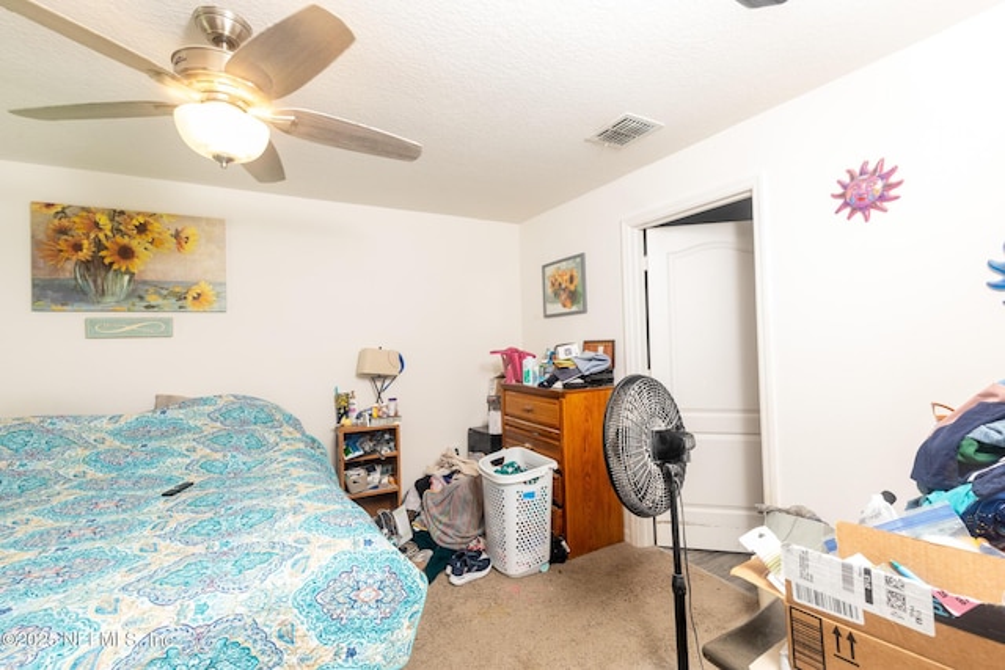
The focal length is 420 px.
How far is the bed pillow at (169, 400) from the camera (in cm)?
232.8
